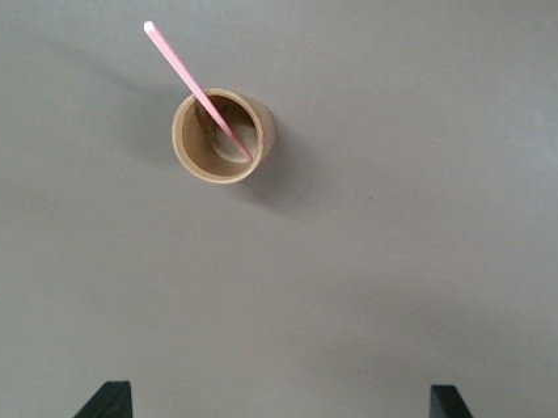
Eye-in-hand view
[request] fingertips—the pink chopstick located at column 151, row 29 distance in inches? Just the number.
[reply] 11.0
